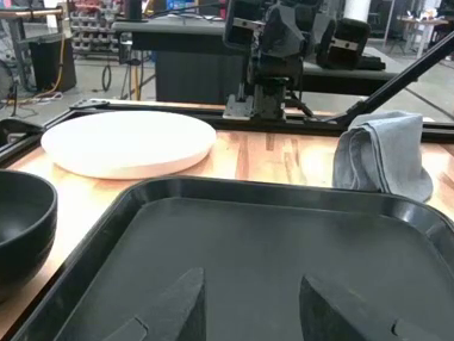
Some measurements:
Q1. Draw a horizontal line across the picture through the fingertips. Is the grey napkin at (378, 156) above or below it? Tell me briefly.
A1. In the picture, the grey napkin at (378, 156) is above the fingertips.

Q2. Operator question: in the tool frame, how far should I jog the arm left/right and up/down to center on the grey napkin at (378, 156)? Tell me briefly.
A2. Move 18.6 centimetres to the right and 3.6 centimetres down.

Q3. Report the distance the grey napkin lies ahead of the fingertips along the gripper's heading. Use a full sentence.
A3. The grey napkin lies ahead of the gripper tips, along the gripper axis, by 37.8 centimetres.

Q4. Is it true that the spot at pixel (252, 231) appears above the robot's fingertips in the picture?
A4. Yes.

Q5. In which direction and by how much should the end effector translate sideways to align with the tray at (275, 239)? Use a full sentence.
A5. The lateral offset of the tray from the gripper fingertips is 4.7 centimetres to the right.

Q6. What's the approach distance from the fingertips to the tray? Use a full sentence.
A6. Looking down the gripper's axis, the fingertips are behind the tray by 27.2 centimetres.

